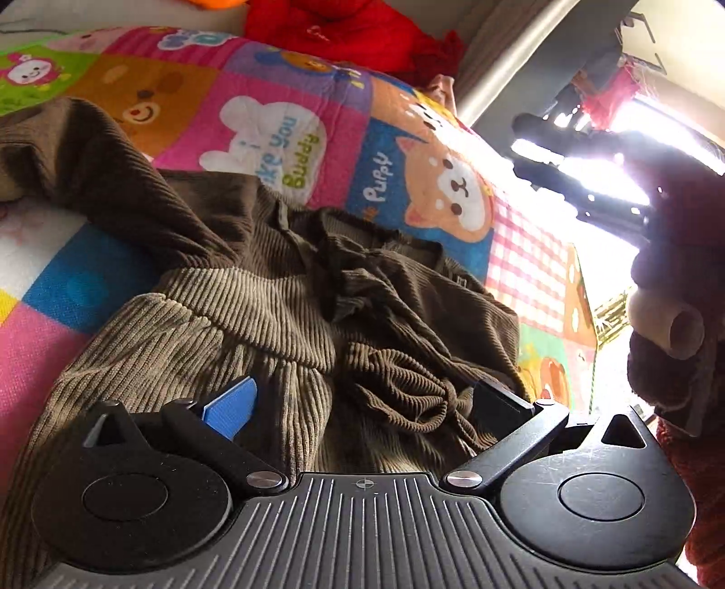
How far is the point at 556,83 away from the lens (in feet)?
2.626

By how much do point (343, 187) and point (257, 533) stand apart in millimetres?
346

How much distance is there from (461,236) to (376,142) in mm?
152

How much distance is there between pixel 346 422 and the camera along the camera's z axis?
16.4 centimetres

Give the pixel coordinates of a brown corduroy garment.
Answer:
(272,317)

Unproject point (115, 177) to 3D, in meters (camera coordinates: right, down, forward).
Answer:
(-0.135, -0.070, 0.142)

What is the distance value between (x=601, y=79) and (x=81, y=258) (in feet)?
7.729

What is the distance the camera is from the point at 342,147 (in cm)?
35.3

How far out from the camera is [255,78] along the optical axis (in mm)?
325

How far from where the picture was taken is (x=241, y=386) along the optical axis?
0.395ft

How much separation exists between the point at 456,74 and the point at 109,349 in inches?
35.72

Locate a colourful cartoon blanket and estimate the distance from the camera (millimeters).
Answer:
(272, 136), 332 millimeters

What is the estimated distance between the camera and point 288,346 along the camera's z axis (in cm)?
17.2

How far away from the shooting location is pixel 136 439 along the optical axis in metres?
0.066

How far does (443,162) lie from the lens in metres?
0.398

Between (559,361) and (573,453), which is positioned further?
(559,361)

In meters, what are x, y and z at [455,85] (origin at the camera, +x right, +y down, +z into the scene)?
(0.232, -0.545, 0.697)

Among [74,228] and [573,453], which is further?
[74,228]

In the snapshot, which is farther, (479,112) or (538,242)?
(479,112)
